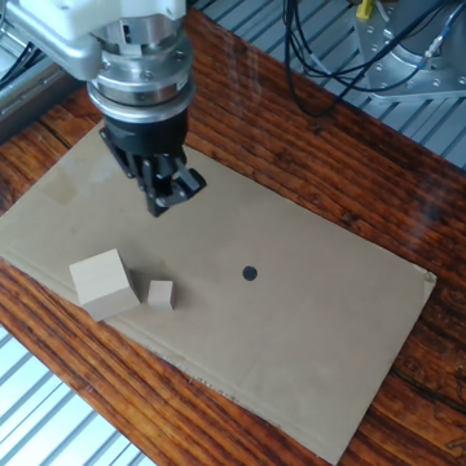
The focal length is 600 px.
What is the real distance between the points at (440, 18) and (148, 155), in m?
0.55
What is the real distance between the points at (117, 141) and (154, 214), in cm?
12.8
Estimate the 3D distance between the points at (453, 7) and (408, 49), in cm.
11.7
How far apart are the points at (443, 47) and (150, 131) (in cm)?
57.0
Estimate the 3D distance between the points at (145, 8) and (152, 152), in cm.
14.4
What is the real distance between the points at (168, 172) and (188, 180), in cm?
2.0
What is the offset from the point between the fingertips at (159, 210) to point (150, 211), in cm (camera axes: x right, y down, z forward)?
-0.7, 0.2, -1.0
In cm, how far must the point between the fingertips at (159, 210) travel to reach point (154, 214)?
1.5
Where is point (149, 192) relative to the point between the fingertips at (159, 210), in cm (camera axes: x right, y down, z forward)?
0.0, -1.7, -4.3
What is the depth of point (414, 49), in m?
0.99
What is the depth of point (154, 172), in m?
0.58
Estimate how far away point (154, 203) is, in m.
0.63
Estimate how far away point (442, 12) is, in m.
0.90
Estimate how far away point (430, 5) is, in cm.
90.7
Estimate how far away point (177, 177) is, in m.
0.57
